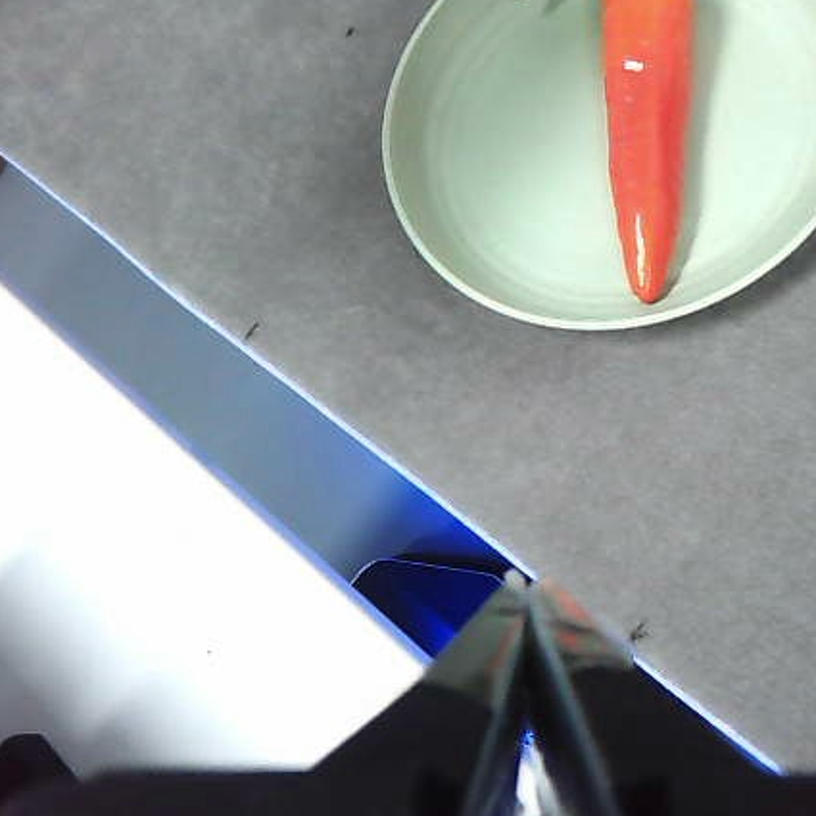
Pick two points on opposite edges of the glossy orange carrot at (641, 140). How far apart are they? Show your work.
Actual size ≈ 3.0 cm
Edges: (609, 140), (686, 140)
Size in the image = 686 − 609 = 77 px
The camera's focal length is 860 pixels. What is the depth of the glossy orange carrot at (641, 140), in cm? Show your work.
Depth = focal length × actual size / size in the image = 860 × 3.0 / 77 = 33.5 cm
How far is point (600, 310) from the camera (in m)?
0.34
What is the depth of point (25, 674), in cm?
37.7
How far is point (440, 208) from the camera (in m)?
0.39
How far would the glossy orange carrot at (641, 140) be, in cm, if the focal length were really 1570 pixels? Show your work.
Depth = focal length × actual size / size in the image = 1570 × 3.0 / 77 = 61.2 cm
